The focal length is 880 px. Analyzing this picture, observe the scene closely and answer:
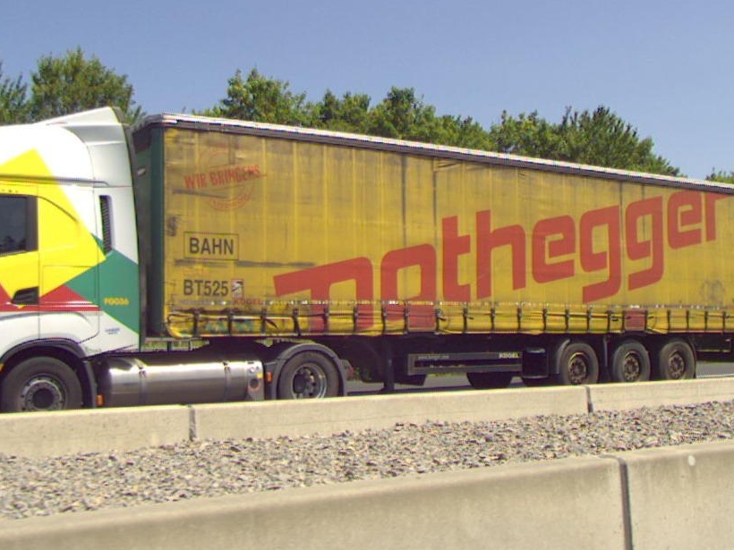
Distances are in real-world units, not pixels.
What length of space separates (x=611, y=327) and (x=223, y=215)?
850cm

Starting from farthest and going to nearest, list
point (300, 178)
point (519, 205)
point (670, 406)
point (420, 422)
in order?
point (519, 205)
point (300, 178)
point (670, 406)
point (420, 422)

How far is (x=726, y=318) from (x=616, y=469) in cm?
1594

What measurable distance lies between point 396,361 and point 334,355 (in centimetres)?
110

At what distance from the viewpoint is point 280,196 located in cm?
1228

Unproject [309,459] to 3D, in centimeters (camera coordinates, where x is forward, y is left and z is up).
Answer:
(462, 31, -93)

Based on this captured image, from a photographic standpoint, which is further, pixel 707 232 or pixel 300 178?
pixel 707 232

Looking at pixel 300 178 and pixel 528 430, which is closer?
pixel 528 430

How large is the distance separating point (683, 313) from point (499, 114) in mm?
45334

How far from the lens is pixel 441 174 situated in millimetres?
14134

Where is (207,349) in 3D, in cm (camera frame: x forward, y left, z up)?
(1170, 216, -96)

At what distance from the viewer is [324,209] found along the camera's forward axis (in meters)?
12.7

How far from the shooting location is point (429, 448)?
504cm

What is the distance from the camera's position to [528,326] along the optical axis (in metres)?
15.1

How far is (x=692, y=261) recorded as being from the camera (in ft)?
58.2

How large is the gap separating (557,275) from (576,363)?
1.83 meters

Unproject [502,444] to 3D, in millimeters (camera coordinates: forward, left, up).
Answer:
(5280, -788, -965)

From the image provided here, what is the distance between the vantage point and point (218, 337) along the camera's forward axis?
11.7m

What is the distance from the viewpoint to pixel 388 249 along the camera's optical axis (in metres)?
13.4

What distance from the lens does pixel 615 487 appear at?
146 inches

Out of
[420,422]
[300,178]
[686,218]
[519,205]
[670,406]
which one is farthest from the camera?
[686,218]

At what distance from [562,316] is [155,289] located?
24.7ft

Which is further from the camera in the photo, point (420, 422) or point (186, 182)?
point (186, 182)
